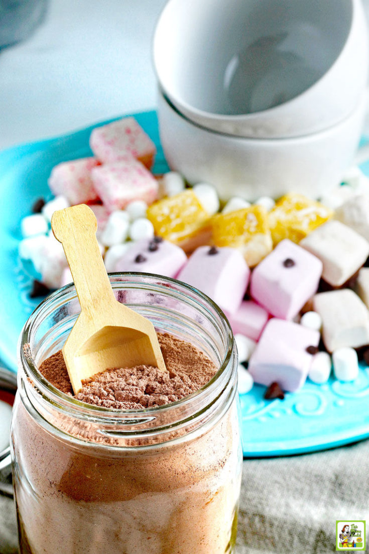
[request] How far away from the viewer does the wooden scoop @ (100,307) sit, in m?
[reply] 0.365 meters
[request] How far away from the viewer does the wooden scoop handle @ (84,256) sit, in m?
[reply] 0.358 meters
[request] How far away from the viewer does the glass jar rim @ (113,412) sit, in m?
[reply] 0.326 meters
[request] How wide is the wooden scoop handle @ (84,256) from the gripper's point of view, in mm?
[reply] 12 millimeters
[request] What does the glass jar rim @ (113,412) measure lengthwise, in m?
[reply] 0.076 meters
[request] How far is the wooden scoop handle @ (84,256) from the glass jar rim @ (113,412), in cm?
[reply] 6.4 centimeters
